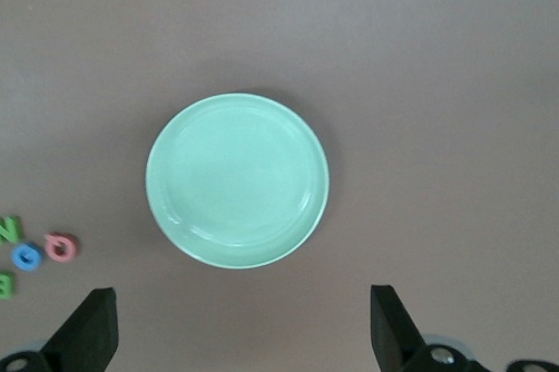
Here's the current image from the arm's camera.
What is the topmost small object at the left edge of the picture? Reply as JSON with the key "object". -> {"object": "toy letter N"}
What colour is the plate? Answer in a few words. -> Pale mint green
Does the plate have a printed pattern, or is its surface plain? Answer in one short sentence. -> The plate is plain and glossy, with no printed pattern.
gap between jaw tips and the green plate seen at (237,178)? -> ~13.0 inches
